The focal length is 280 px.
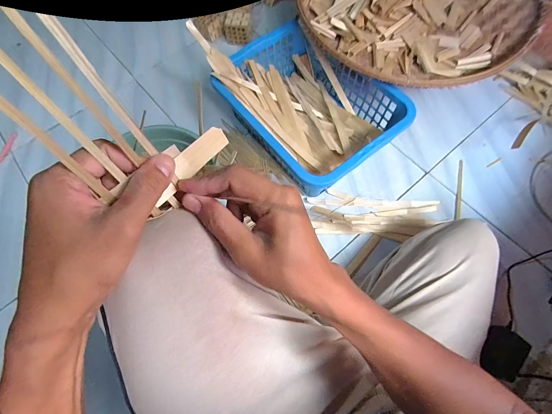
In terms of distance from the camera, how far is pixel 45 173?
176 mm

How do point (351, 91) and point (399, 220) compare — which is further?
point (351, 91)

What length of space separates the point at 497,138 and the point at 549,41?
361 mm

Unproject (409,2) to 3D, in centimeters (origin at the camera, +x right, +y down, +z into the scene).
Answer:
(31.2, -47.8, 66.3)

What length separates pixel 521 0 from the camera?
2.259ft

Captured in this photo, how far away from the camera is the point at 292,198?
21.4cm

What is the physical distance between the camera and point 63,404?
0.636ft

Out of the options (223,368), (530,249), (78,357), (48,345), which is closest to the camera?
(48,345)

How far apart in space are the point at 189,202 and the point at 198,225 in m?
0.020

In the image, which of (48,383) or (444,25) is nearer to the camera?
(48,383)

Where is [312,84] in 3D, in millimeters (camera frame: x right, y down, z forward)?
(101, -335, 775)

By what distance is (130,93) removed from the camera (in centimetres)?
82.7

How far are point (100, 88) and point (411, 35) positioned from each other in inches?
28.60

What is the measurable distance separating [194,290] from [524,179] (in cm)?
83.9

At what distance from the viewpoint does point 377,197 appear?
69.9 cm

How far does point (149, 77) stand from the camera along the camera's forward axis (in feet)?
2.795

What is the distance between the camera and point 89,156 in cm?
19.2

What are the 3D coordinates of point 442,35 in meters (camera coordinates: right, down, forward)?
(0.410, -0.423, 0.699)

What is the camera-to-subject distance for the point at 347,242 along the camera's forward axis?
662mm

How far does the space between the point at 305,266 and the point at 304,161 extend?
46.0 cm

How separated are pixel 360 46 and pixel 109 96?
655mm

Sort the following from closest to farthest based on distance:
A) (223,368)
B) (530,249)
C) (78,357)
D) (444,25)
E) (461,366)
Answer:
(78,357) → (223,368) → (461,366) → (530,249) → (444,25)

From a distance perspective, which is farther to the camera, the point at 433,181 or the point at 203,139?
the point at 433,181
